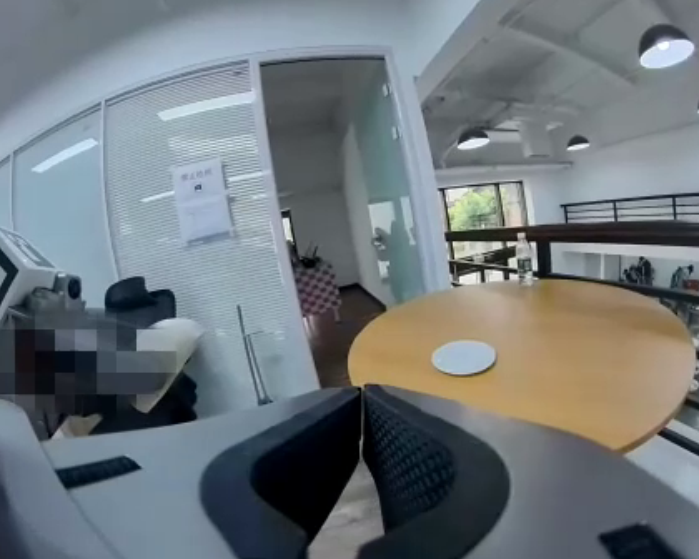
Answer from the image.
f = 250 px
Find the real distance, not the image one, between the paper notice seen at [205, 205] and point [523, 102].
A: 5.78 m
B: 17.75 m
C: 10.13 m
A
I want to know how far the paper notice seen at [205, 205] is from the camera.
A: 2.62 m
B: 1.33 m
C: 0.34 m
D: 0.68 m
B
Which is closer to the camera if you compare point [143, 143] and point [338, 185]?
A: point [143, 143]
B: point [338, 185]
A
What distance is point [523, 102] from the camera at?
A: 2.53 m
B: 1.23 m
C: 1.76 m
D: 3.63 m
D
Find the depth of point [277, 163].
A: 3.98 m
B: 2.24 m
A
